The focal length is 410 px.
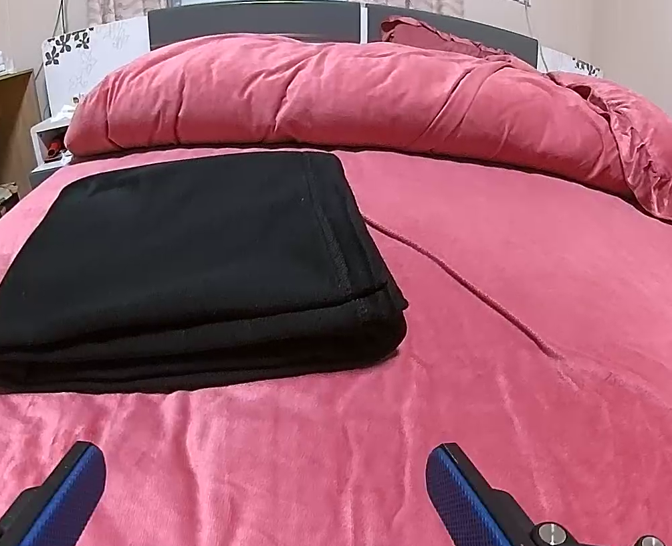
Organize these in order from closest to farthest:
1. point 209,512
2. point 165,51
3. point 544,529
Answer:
point 544,529, point 209,512, point 165,51

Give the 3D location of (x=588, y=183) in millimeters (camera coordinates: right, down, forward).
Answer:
(530, -200, 731)

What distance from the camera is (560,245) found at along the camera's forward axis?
1.520 ft

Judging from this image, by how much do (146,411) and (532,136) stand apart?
2.514 feet

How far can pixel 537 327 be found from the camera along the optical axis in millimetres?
317

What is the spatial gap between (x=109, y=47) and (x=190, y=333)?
1.897m

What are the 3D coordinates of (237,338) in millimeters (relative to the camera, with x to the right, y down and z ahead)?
(-58, 38, 237)

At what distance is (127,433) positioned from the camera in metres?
0.209

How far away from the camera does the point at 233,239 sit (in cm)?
27.7

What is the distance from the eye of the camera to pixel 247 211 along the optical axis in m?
0.302

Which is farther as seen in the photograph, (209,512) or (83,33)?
(83,33)

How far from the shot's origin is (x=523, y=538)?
0.215 ft

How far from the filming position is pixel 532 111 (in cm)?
69.1

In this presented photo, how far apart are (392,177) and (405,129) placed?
153 mm

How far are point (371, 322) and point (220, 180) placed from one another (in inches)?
7.31

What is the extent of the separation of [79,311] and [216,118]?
1.747 ft

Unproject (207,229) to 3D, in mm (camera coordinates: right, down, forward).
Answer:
(-91, -33, 286)

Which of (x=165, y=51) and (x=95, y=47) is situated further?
(x=95, y=47)

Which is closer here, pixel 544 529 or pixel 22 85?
pixel 544 529

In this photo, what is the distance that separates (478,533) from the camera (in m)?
0.075

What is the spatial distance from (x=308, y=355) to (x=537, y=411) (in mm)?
160

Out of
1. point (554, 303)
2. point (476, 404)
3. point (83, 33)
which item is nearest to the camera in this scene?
point (476, 404)

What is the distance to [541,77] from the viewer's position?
2.507ft
